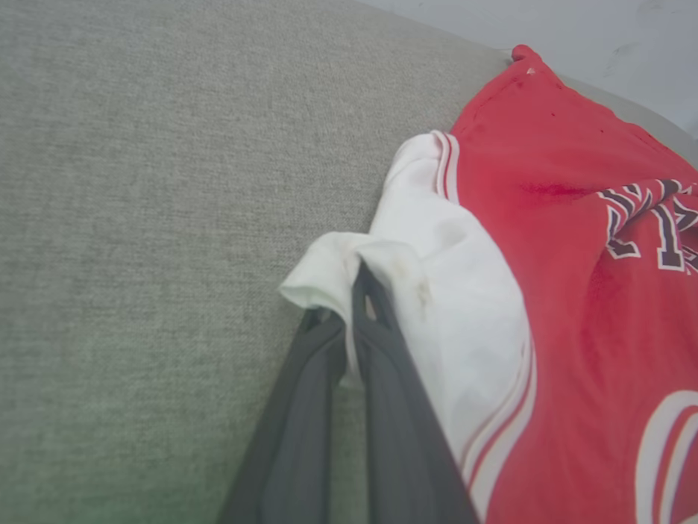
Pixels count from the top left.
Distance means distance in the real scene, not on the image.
distance pixel (34, 451) to pixel (400, 352): 8.5 centimeters
farther target (pixel (34, 451), pixel (378, 109)): Pixel (378, 109)
depth at pixel (652, 310): 17.4 centimeters
pixel (400, 352) or pixel (579, 310) farther away: Pixel (579, 310)
deeper object, pixel (48, 451) vs pixel (478, 109): Pixel (478, 109)
